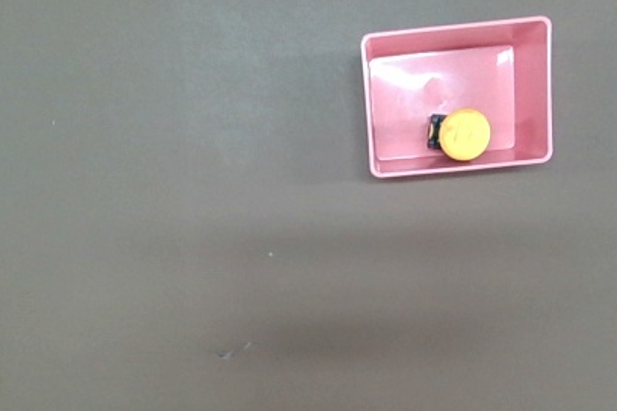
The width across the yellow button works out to 4 cm.
